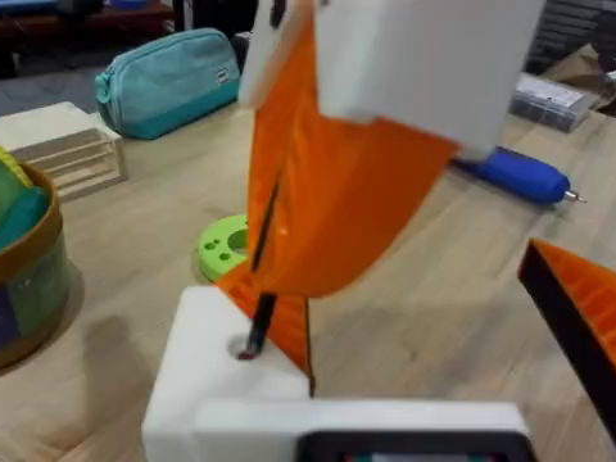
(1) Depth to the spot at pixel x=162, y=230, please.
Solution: 17.7 inches
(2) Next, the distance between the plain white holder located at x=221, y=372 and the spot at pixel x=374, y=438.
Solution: 1.7 inches
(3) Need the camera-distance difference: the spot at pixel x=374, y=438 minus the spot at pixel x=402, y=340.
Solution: -11.0 inches
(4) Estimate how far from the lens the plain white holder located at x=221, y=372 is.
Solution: 4.6 inches
